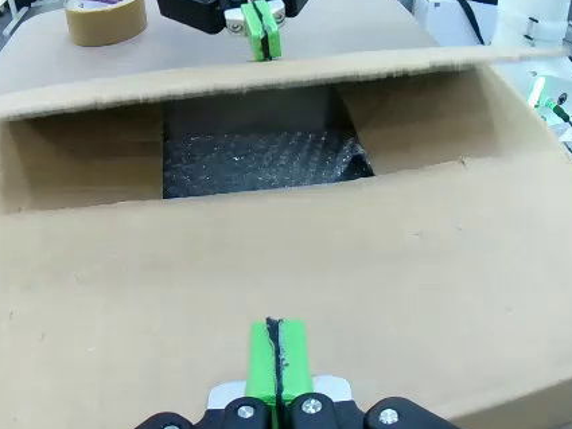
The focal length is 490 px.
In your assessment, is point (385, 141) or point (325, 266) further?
point (385, 141)

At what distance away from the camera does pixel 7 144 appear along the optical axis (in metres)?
0.258

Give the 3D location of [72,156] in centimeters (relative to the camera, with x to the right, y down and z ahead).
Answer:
(-12.1, -3.3, 25.7)

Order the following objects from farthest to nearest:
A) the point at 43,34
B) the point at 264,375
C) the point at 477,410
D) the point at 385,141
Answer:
the point at 43,34
the point at 385,141
the point at 477,410
the point at 264,375

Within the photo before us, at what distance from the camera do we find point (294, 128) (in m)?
0.386

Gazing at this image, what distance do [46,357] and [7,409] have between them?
0.085 feet

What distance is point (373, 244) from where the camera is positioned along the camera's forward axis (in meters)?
0.196

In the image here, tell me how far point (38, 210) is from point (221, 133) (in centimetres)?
18.9

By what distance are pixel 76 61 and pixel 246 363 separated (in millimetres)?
520

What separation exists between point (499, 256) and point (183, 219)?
0.141m

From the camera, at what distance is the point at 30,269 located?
190 mm

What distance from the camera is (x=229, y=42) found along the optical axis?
0.571m

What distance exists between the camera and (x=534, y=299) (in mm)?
183

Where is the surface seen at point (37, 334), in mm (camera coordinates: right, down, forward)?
(-96, 47, 168)

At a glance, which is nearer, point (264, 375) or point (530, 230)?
point (264, 375)

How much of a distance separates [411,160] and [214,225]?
108 mm

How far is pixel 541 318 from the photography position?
177 mm

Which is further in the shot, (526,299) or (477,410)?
(526,299)

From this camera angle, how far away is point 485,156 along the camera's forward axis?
24.7 centimetres

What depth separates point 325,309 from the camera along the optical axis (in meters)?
0.179

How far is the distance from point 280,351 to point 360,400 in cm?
4.8

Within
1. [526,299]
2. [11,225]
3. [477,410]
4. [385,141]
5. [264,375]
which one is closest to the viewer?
[264,375]

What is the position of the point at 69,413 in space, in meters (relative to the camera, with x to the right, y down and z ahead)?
(-0.074, 0.069, 0.147)
